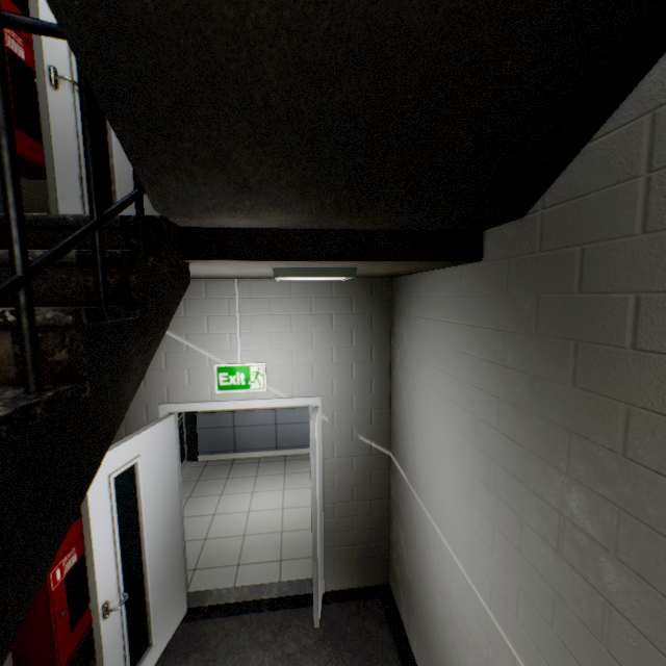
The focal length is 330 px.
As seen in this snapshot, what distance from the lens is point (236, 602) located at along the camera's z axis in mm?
3492

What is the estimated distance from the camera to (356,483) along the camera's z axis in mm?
3518

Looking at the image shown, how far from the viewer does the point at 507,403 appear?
5.17 ft

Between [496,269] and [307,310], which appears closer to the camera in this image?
[496,269]

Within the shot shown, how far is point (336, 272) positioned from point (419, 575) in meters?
2.59

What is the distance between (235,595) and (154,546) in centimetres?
128

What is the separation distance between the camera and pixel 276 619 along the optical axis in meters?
3.30

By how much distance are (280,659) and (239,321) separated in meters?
3.03

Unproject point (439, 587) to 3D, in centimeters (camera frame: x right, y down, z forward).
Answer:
(76, 182, 238)

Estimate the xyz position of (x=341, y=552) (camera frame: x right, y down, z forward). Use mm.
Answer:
(95, 2356, 3582)

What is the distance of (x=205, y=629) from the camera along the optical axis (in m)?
3.21

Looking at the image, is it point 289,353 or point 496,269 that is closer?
point 496,269

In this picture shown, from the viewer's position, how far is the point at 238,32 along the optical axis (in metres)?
0.78

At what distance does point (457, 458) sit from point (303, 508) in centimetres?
370

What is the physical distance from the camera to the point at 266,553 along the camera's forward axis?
13.6ft

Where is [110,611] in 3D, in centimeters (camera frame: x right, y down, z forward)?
(-157, 197, 236)

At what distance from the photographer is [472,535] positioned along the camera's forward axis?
1.91 meters

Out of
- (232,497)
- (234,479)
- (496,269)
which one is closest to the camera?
(496,269)

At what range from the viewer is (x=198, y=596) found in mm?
3561

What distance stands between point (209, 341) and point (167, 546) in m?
1.92

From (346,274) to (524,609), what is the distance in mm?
1870

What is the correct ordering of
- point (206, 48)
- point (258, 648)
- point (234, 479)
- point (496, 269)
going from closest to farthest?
point (206, 48), point (496, 269), point (258, 648), point (234, 479)

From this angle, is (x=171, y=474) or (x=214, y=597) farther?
(x=214, y=597)
